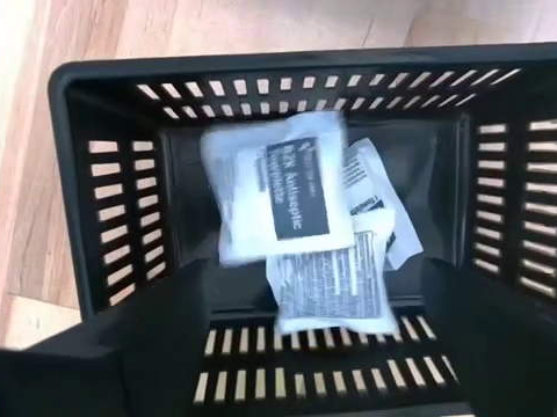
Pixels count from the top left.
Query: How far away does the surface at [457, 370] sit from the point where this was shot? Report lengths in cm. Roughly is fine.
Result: ~9 centimetres
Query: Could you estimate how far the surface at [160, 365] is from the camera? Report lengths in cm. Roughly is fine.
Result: ~7 centimetres
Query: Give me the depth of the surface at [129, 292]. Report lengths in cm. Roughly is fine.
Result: ~13 centimetres
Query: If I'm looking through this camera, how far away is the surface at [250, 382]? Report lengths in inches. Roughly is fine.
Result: ~5 inches
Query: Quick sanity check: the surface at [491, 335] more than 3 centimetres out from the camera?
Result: yep
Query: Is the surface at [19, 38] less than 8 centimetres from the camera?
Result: nope
